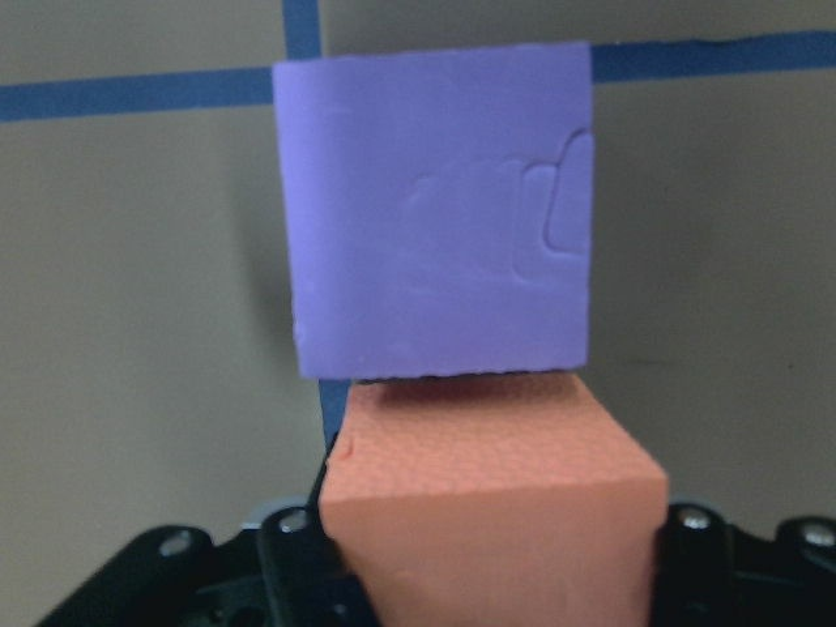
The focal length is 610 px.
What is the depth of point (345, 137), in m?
0.111
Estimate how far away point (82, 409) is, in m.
0.188
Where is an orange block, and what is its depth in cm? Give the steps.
Location: (486, 502)
Edge pixels: (320, 500), (666, 500)
Size in pixels = 666 - 320 = 346 px
Physical size ~ 6.1 cm
Distance = focal length * physical size / size in pixels = 610 * 6.1 / 346 = 10.8 cm
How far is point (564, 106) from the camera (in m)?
0.110
